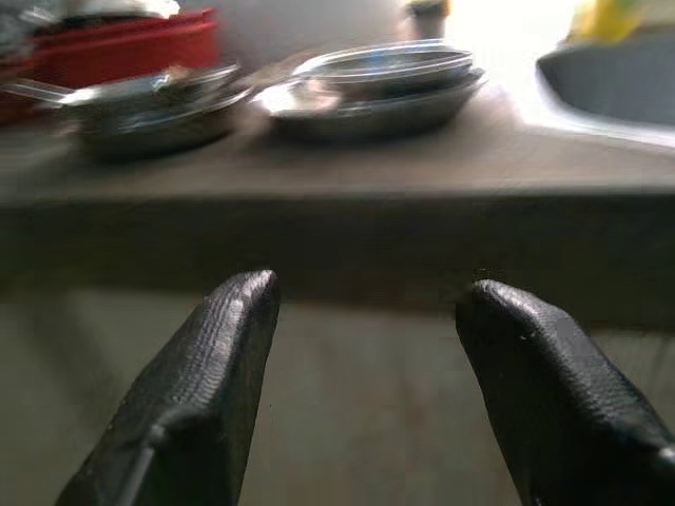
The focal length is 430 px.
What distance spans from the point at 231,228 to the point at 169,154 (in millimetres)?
135

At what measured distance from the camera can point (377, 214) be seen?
0.761ft

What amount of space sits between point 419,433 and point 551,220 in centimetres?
22.8

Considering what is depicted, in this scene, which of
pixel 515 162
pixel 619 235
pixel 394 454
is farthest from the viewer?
pixel 394 454

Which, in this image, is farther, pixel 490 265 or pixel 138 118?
pixel 138 118

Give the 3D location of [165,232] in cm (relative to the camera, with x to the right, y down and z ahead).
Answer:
(-11.7, -1.3, 27.8)

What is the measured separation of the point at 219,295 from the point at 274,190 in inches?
6.94

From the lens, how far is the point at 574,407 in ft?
0.197

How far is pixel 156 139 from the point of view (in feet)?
1.094

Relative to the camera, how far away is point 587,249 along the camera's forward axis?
0.696 ft

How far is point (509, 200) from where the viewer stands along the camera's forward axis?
8.28 inches

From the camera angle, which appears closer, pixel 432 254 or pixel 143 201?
pixel 432 254

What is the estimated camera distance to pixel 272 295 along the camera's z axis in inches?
3.76

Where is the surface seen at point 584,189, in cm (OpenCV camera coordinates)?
(11.2, -2.9, 20.2)

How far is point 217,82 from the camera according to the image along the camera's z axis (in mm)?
350

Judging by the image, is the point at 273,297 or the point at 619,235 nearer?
the point at 273,297

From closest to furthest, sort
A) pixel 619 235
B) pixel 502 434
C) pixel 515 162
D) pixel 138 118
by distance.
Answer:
pixel 502 434
pixel 619 235
pixel 515 162
pixel 138 118

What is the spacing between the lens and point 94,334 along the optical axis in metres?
0.404

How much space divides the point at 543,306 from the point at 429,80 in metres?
0.231

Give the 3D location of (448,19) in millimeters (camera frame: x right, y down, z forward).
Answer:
(137, -312, 578)

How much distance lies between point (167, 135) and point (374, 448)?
12.54 inches

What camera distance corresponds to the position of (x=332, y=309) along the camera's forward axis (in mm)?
305

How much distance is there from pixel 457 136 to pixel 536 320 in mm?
246
